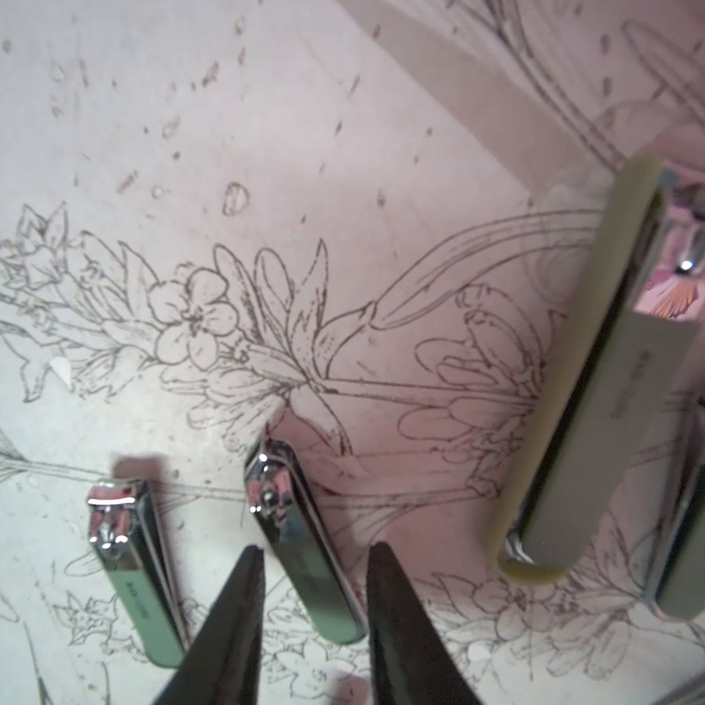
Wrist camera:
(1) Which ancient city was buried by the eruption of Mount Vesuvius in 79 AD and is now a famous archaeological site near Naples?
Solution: Pompeii.
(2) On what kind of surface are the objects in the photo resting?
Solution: They are resting on a pale surface decorated with line drawings of flowers and leaves.
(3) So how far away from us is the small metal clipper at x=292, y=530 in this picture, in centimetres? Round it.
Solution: 9
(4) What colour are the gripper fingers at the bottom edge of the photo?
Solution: Dark grey or black.
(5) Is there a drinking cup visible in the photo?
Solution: No, there is not.
